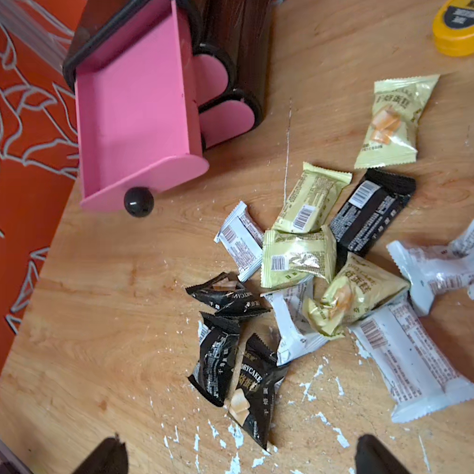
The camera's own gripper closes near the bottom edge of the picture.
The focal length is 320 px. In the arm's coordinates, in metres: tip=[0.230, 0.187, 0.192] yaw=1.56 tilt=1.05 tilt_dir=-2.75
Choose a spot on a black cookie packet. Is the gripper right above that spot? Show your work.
Black cookie packet: at (221, 293)
Where the gripper would land: (380, 448)
Error right in the picture ~ -0.120 m
Error up in the picture ~ 0.128 m
Picture right, in the arm's axes = (cos(yaw), sin(yaw)) = (cos(1.56), sin(1.56)) = (0.011, 1.000)
Picture up, in the arm's axes = (-sin(yaw), cos(yaw)) = (-1.000, 0.011)
Move = error right * picture right + error up * picture up = -0.120 * (0.011, 1.000) + 0.128 * (-1.000, 0.011) = (-0.129, -0.119) m
New position = tip + move = (0.230, 0.187) + (-0.129, -0.119) = (0.101, 0.068) m
Length of the move = sqrt((-0.129)**2 + (-0.119)**2) = 0.176 m
Lined up (within 0.02 m)? 0.176 >= 0.02, so no
